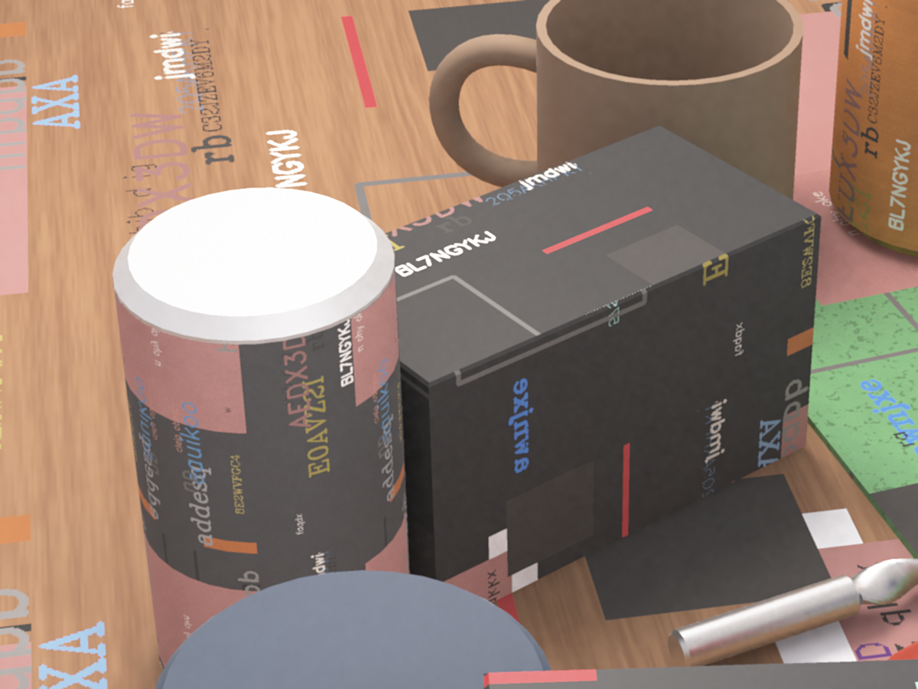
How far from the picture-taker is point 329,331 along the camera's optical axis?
537 mm

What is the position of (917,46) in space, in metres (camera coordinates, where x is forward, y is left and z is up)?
(0.730, -0.141, 0.091)

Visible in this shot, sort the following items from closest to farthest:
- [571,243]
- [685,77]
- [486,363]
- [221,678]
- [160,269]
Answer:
[221,678]
[160,269]
[486,363]
[571,243]
[685,77]

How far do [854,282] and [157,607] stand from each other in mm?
276

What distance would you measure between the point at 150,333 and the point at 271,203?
2.08 inches

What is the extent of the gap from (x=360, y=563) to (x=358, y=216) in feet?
0.276

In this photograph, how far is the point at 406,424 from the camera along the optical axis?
0.601 m

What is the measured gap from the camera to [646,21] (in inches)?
31.11

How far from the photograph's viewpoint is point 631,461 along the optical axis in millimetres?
646

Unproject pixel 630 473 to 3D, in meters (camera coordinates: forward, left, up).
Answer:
(0.648, -0.047, -0.035)

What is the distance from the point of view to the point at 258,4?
955mm

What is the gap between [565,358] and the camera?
611 mm

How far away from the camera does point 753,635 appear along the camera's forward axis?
60.8cm

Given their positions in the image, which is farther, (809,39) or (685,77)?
(809,39)

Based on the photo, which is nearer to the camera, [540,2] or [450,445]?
[450,445]

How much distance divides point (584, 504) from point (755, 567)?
0.050 meters

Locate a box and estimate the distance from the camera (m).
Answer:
[596,355], 0.618 m

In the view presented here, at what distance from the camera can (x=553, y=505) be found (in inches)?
24.97
